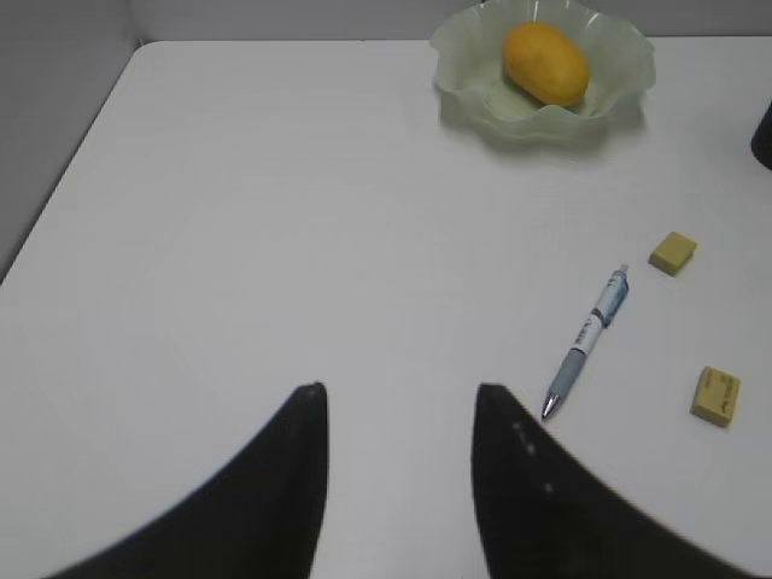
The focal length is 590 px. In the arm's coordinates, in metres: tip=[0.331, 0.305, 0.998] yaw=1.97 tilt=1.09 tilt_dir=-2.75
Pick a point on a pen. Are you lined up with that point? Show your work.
Pen: at (586, 340)
Going straight down, the gripper lands: below the picture
Offset right in the picture ~ 0.135 m
Offset up in the picture ~ 0.176 m
Picture right, in the arm's axes = (cos(yaw), sin(yaw)) = (cos(1.97), sin(1.97)) = (-0.389, 0.921)
Picture up, in the arm's axes = (-sin(yaw), cos(yaw)) = (-0.921, -0.389)
Move = offset right * picture right + offset up * picture up = 0.135 * (-0.389, 0.921) + 0.176 * (-0.921, -0.389) = (-0.215, 0.056) m
Goal = tip + move = (0.331, 0.305) + (-0.215, 0.056) = (0.116, 0.361) m
Length of the move = sqrt((-0.215)**2 + 0.056**2) = 0.222 m
Lined up (within 0.02 m)? 0.222 >= 0.02, so no
